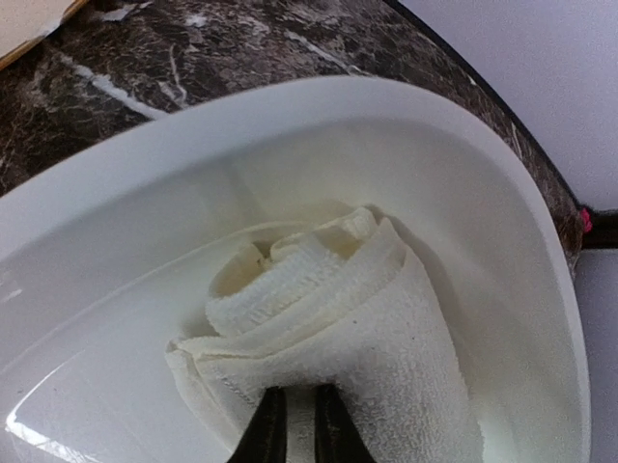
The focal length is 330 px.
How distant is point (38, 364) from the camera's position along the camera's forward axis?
0.085m

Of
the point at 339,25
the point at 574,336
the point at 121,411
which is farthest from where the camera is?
the point at 339,25

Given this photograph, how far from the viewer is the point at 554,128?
0.685 ft

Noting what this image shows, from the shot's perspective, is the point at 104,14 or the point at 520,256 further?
the point at 104,14

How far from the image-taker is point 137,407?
98mm

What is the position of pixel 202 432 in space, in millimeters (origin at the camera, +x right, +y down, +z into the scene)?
(-37, 76, 106)

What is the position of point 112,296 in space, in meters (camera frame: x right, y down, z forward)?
(-0.062, 0.021, 0.095)

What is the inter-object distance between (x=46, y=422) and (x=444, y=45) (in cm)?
28.0

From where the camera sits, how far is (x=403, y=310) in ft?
0.289

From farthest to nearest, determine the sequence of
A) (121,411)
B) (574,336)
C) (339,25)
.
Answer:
(339,25)
(121,411)
(574,336)

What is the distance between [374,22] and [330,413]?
0.178 metres

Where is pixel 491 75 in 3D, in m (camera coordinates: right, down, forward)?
(0.143, -0.116, 0.199)

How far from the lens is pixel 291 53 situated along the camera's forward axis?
0.133m

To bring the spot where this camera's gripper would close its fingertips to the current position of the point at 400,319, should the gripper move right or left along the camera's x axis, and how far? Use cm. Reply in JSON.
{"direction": "right", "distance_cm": 2.8}

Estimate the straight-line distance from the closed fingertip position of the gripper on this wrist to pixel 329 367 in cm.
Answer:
2.0

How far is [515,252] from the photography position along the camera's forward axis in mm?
76

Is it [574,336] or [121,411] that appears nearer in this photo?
[574,336]

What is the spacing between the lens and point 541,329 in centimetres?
8.3

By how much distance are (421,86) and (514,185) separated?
11.8 centimetres

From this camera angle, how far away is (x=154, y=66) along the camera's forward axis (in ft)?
0.368

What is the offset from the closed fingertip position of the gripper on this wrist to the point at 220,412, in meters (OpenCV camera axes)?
(-0.027, 0.008, 0.004)

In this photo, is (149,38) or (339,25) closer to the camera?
(149,38)

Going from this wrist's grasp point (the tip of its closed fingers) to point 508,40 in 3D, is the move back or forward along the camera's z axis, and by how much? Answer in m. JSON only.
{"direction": "forward", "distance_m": 0.073}

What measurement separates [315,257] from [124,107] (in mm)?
91

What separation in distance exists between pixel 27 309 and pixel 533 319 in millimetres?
164

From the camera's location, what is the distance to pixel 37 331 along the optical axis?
0.277 feet

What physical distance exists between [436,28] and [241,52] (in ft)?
0.464
